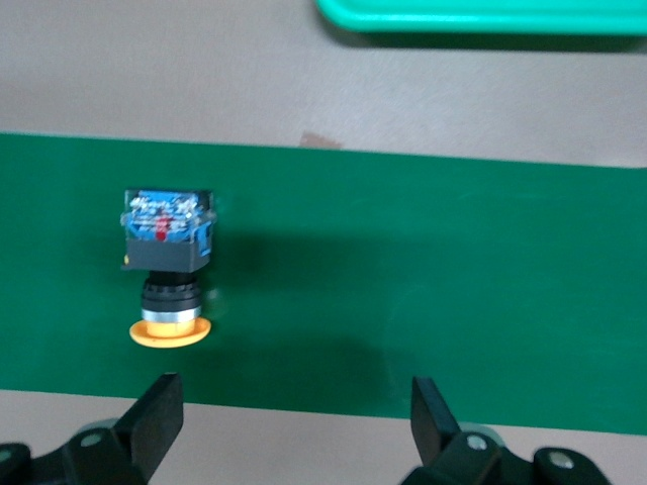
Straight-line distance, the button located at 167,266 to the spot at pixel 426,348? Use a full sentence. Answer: A straight line from the button located at 167,266 to the spot at pixel 426,348 would be 14 centimetres long.
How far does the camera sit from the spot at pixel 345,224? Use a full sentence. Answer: The distance between the lens and the spot at pixel 345,224 is 21 centimetres.
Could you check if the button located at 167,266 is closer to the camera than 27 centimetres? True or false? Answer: True.
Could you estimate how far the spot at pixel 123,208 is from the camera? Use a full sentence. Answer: The distance from the camera to the spot at pixel 123,208 is 21 centimetres.
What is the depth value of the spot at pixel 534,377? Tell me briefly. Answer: The depth of the spot at pixel 534,377 is 22 centimetres.
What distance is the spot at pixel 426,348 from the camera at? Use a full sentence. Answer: The range from the camera to the spot at pixel 426,348 is 22 centimetres.
